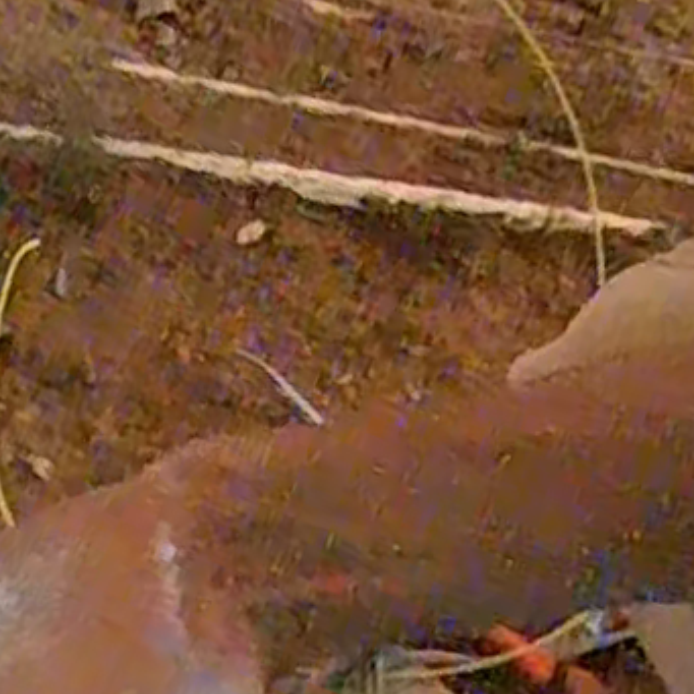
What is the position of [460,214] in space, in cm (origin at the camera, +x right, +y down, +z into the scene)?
(7.8, -9.2, 90.4)

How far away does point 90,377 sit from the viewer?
0.837 m

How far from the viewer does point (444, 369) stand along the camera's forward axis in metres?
0.846

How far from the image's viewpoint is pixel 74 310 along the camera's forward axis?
2.812 ft

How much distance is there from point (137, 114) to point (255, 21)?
0.486 ft

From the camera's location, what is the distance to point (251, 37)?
3.332ft

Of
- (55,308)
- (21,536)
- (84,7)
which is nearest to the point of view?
(21,536)

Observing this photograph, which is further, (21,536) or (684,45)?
(684,45)

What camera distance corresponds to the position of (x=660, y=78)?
909 millimetres

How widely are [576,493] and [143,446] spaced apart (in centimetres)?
28.3

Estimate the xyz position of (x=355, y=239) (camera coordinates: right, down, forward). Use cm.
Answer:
(0.5, -7.5, 90.9)

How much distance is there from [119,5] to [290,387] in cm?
36.7

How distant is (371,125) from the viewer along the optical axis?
0.937 metres

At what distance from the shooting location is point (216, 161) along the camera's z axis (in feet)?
2.998

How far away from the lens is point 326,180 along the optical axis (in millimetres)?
909

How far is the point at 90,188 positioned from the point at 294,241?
15.0 centimetres

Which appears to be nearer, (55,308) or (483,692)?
(483,692)

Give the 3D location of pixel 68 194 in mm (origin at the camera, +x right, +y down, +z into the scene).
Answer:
(-197, -108, 919)

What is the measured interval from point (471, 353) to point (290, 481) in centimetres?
15.4

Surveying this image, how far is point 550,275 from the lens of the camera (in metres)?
0.884

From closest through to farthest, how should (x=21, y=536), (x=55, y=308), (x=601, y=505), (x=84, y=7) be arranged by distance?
(x=601, y=505) → (x=21, y=536) → (x=55, y=308) → (x=84, y=7)

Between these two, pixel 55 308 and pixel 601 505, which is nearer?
pixel 601 505

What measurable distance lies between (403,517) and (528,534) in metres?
0.079
